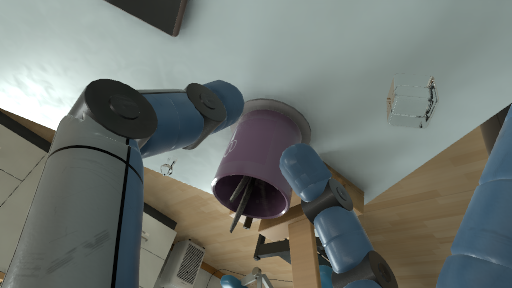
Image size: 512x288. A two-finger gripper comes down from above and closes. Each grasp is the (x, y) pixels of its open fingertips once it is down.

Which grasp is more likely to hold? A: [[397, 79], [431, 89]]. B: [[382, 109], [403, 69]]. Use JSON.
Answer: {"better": "B", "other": "too_narrow"}

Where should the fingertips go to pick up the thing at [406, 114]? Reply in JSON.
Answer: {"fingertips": [[377, 89], [442, 97]]}

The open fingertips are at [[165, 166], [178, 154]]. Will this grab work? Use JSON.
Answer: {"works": true}

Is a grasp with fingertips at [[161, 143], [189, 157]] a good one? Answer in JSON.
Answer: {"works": false, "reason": "misses"}

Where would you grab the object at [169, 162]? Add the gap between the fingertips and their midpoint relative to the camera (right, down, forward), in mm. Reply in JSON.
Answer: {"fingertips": [[158, 154], [184, 166]], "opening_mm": 44, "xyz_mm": [-130, 25, 496]}

